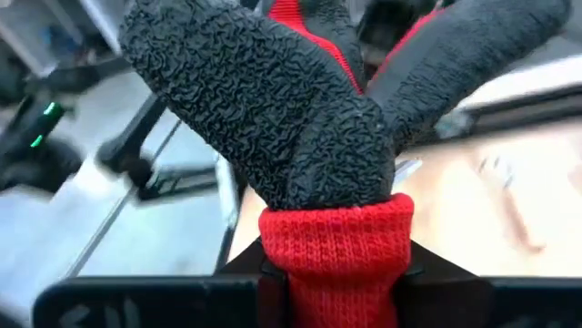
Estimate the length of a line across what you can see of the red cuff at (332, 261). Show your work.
Actual span ≈ 2.9 cm
Edges: (271, 261), (408, 261)
Apparent span = 408 - 271 = 137 px
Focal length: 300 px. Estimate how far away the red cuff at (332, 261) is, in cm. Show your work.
Distance = focal length * actual span / apparent span = 300 * 2.9 / 137 = 6.4 cm
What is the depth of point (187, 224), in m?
1.930
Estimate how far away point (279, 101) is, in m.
0.062
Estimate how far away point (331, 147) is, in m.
0.061
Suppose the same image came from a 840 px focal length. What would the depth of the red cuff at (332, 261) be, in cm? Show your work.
Distance = focal length * actual span / apparent span = 840 * 2.9 / 137 = 17.8 cm
